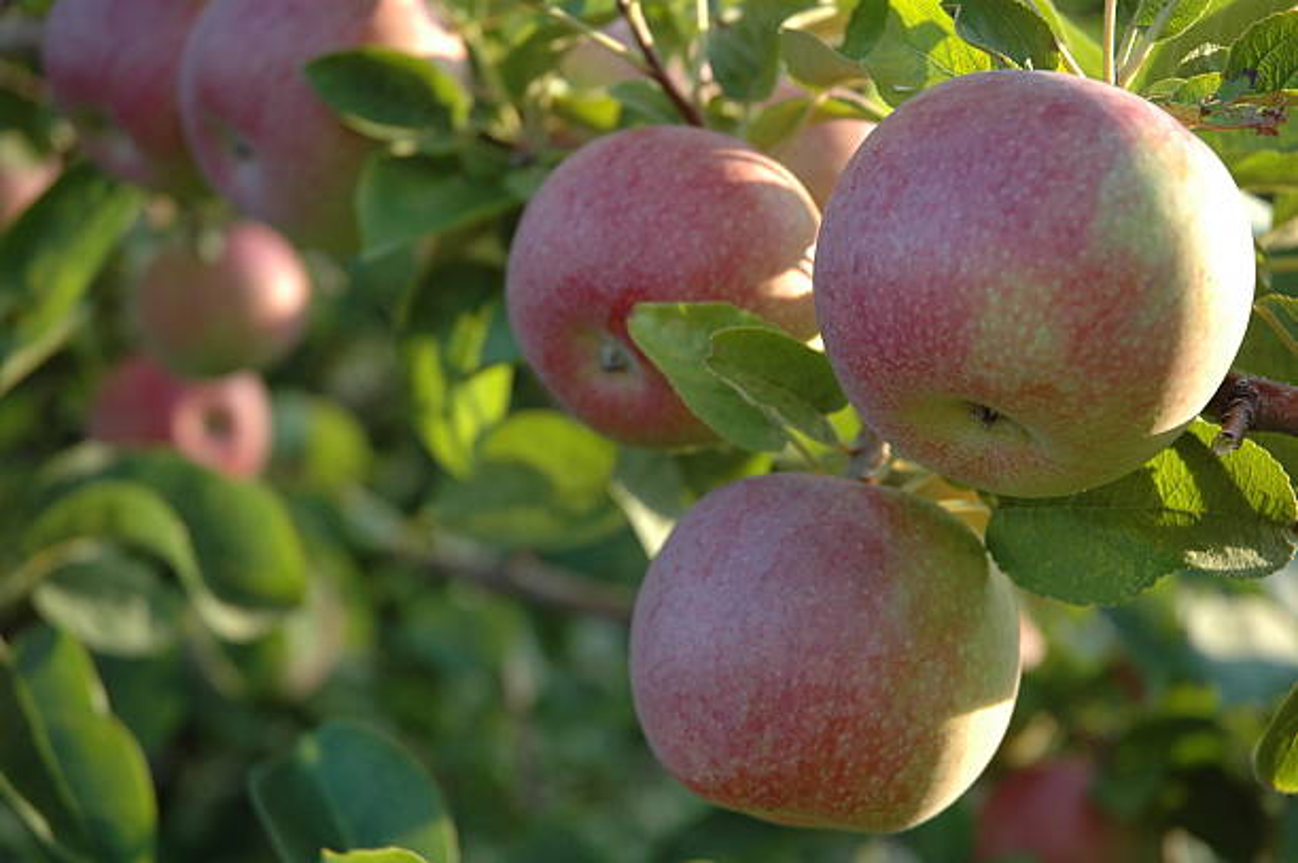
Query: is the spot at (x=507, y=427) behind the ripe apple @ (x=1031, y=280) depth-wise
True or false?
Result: True.
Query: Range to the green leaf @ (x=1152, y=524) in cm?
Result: ~42 cm.
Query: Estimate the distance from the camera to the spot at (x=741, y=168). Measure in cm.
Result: ~46 cm.
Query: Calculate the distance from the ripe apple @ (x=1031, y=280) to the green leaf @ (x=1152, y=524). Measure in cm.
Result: ~7 cm.
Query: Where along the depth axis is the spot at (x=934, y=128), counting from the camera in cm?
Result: ~39 cm.
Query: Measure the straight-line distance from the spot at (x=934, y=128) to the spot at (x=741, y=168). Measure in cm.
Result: ~8 cm.
